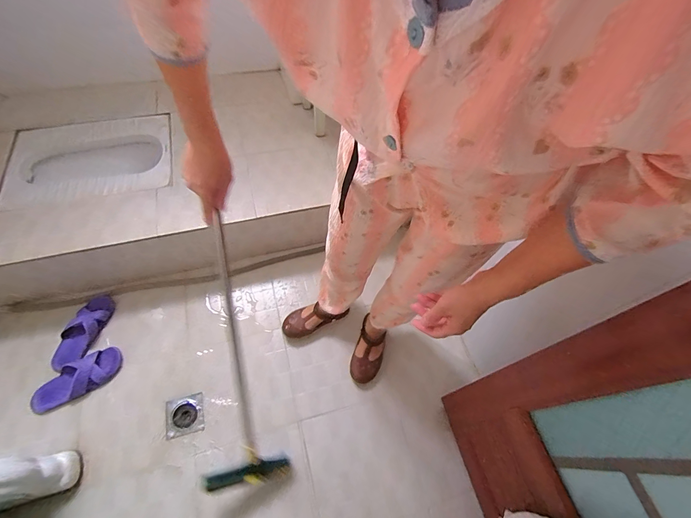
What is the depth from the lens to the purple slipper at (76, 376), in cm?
97.2
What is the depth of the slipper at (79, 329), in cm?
104.5
